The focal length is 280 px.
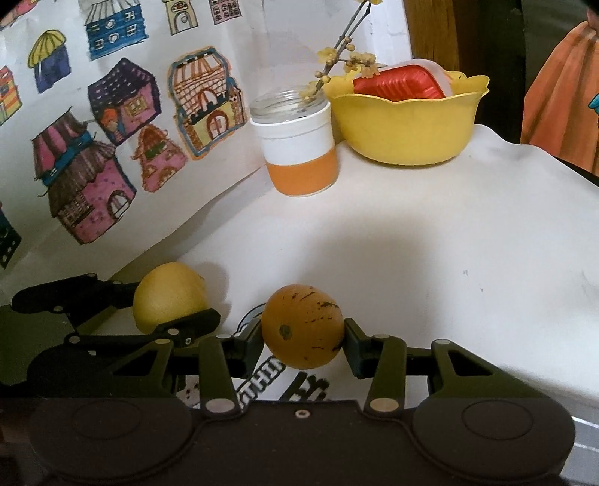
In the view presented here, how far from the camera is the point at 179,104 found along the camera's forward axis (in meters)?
0.208

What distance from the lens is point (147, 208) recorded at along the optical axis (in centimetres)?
22.4

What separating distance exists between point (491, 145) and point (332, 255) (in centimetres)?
29.4

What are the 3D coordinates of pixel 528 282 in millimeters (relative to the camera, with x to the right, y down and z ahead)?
(177, 20, 167)

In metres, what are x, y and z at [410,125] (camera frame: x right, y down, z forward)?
(0.104, -0.127, 0.234)

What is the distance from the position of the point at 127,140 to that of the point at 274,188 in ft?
0.595

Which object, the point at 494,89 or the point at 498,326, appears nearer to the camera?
the point at 498,326

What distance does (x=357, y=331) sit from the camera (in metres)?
0.116

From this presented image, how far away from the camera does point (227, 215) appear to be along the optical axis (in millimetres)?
303

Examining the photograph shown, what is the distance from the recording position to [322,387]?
159 millimetres

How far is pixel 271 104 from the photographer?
0.833 feet

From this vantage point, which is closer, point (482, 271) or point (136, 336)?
point (136, 336)

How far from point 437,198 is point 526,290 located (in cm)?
13.0

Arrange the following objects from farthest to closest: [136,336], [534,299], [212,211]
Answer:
1. [212,211]
2. [534,299]
3. [136,336]

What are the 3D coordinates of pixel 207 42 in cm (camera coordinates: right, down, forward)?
(-9.0, -20.7, 20.0)

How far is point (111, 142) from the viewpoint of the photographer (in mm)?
176

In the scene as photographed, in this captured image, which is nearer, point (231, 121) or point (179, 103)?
point (179, 103)

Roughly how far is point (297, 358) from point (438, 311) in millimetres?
110

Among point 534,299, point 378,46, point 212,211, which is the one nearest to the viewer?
point 534,299

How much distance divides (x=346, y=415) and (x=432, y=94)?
0.284 m

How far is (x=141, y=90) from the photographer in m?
0.175

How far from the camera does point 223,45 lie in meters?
0.213

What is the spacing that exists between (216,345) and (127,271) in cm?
21.4
